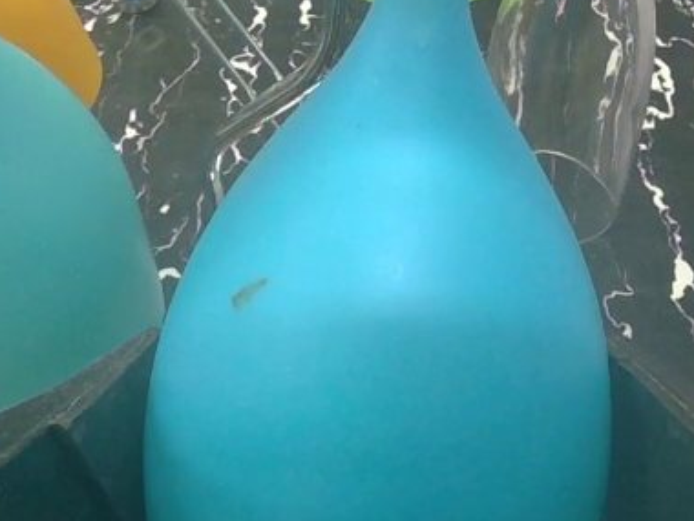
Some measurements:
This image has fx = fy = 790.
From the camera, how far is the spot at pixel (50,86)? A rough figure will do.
Its depth is about 171 mm.
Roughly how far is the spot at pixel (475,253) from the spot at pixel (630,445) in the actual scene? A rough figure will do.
Approximately 36 mm.
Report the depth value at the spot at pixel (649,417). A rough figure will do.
100 mm from the camera.
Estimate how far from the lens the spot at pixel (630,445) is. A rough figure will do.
About 105 mm from the camera.
